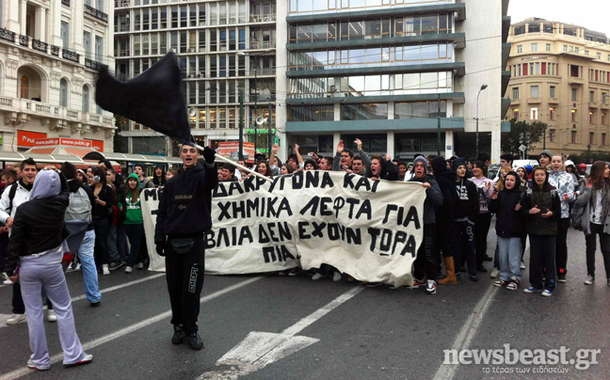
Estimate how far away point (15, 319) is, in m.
5.516
